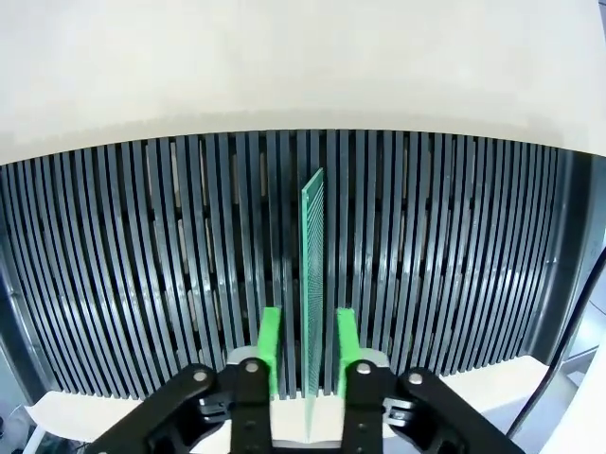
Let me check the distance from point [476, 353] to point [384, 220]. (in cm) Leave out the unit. 14.1
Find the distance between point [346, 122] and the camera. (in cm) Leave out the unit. 19.3
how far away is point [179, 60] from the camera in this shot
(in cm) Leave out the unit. 17.1
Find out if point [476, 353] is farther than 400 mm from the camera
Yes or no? No
